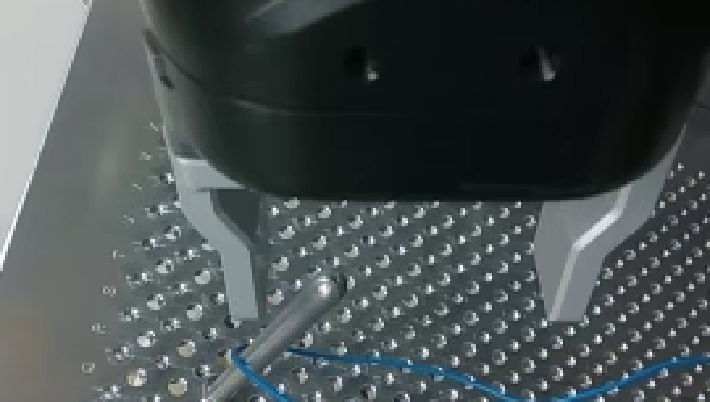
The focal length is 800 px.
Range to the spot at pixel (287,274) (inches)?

~17.0 in

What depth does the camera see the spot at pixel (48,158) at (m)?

~0.408 m

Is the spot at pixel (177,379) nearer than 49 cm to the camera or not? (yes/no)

Yes

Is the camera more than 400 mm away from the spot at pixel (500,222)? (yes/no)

Yes

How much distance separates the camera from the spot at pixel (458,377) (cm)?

~44.2 cm

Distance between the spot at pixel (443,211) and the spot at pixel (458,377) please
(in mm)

~107 mm

